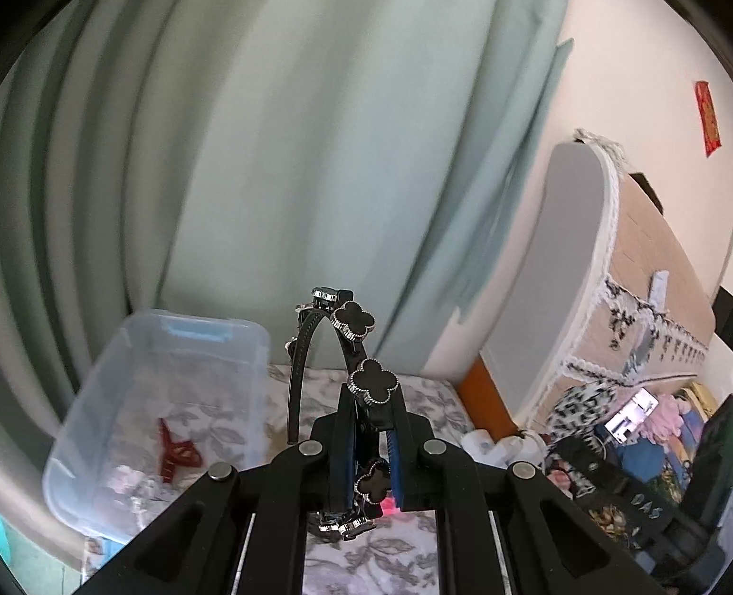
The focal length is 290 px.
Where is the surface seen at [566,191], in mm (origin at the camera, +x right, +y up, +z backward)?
(328, 182, -380)

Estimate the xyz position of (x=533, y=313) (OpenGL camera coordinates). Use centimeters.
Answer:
(28.1, -2.4, -43.5)

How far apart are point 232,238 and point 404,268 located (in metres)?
0.245

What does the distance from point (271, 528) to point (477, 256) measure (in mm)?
461

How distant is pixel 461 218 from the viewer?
0.397 m

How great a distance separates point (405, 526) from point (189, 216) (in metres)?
0.503

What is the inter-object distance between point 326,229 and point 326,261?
5.0 cm

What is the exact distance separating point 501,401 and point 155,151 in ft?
2.201

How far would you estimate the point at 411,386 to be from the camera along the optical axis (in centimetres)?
57.9

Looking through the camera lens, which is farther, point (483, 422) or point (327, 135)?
point (483, 422)

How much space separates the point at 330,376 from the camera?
53.7 centimetres

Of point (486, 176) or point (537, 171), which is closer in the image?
point (486, 176)

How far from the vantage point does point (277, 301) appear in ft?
1.415

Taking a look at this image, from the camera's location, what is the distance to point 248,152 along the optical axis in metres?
0.287

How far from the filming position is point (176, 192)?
0.318 meters

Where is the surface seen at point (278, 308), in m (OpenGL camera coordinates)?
(-0.136, -0.016, -0.440)

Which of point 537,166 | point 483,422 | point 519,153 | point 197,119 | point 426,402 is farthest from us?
point 426,402

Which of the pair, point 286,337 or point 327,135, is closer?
point 327,135

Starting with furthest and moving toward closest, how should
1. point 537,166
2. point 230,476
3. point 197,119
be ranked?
point 537,166 > point 197,119 > point 230,476

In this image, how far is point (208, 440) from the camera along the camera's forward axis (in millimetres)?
352

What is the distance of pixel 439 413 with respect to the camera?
52.9 cm

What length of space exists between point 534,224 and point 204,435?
2.148ft

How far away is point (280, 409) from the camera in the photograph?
446mm
